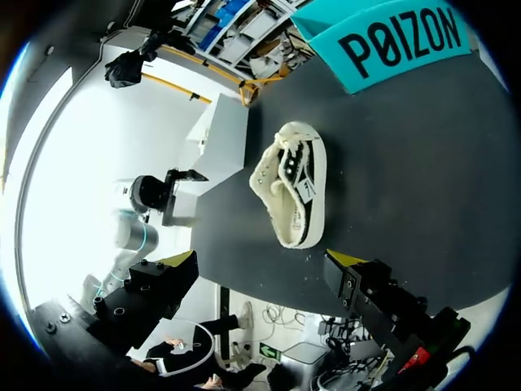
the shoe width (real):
5 in
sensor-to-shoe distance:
10 in
